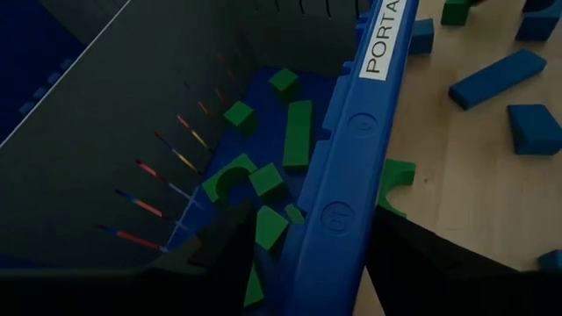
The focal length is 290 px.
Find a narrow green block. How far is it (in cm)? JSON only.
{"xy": [241, 117], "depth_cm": 33.4}
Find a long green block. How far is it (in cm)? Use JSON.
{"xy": [299, 118], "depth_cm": 32.2}
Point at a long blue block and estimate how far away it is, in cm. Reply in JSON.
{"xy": [523, 64], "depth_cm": 30.6}
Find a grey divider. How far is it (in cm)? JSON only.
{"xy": [119, 96], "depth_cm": 22.3}
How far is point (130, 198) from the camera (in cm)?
24.7
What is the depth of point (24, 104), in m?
0.433
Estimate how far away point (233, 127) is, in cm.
35.1
